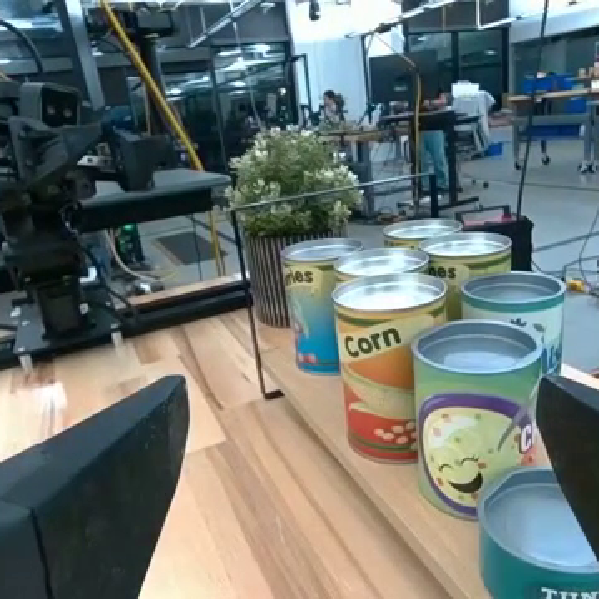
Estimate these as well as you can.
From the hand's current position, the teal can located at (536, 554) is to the right.
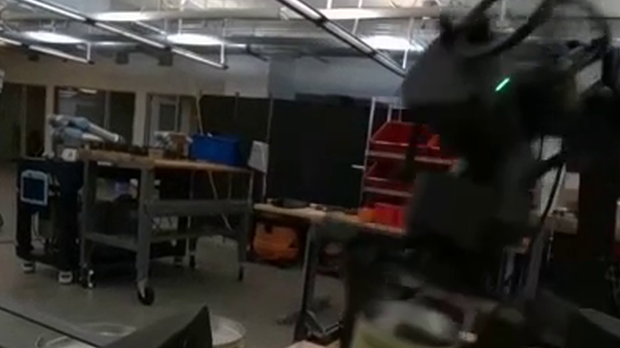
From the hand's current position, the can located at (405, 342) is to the right.
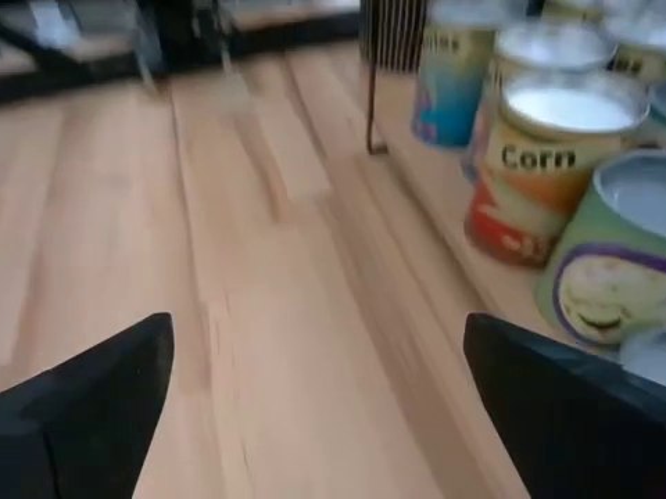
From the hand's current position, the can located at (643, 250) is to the right.
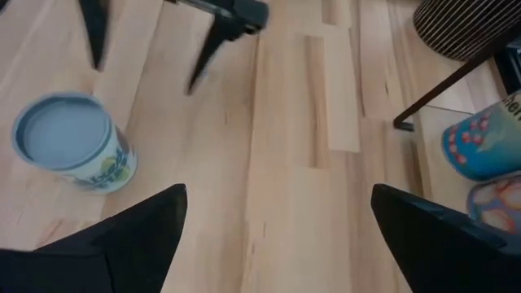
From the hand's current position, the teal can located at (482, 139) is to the right.
